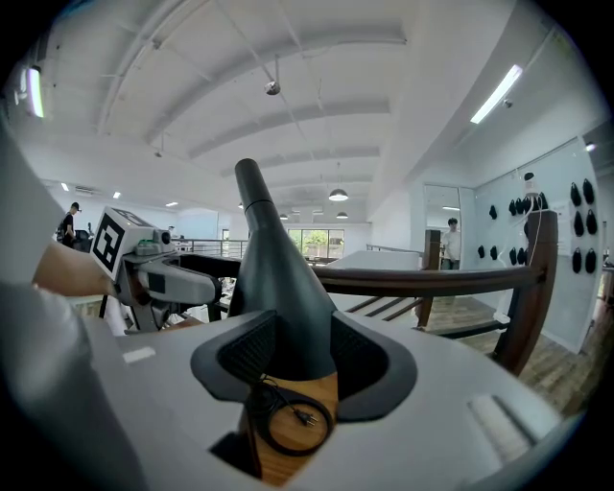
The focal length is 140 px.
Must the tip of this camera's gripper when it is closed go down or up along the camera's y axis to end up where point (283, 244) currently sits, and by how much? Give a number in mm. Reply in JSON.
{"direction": "up", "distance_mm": 49}

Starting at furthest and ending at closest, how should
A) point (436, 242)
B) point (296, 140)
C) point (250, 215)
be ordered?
point (296, 140) > point (436, 242) > point (250, 215)

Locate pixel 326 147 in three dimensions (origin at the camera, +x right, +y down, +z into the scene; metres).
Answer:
(0.678, -2.784, 3.909)

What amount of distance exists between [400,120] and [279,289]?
356.2 centimetres

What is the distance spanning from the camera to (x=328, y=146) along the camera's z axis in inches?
152.14

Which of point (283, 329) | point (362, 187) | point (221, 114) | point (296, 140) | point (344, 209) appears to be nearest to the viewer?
point (283, 329)

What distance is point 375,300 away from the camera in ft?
6.00

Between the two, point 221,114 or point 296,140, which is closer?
point 221,114

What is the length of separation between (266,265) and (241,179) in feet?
0.39

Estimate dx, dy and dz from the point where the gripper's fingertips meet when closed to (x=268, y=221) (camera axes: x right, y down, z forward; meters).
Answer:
(-0.029, -0.072, 0.037)

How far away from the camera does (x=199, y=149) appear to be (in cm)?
360.6

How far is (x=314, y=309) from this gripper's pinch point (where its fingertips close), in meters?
0.01

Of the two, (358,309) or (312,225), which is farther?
(312,225)

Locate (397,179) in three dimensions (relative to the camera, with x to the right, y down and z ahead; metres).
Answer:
(2.048, -1.320, 2.735)

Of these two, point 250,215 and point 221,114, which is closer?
point 250,215

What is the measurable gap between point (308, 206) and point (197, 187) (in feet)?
17.08

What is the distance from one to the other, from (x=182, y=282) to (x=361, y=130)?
441.6 centimetres

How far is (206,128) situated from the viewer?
2834 mm

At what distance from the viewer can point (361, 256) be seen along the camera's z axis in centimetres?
188.5

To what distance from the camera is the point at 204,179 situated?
16.419ft

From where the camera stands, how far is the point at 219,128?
9.656ft

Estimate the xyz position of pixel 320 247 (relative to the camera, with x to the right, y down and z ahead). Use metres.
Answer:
(0.869, 0.404, 7.447)

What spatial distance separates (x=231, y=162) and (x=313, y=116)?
132.55 inches

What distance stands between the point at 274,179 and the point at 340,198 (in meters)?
3.14

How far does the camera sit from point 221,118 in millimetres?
2625

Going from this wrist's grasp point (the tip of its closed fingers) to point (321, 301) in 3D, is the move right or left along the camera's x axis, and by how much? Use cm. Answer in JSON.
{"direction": "right", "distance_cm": 2.2}

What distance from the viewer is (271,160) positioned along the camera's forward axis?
467.1 centimetres
